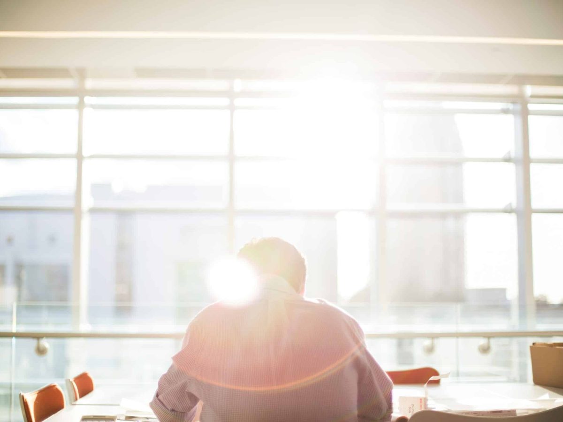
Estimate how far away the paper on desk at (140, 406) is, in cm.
228.3
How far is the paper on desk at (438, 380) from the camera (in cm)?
216.0
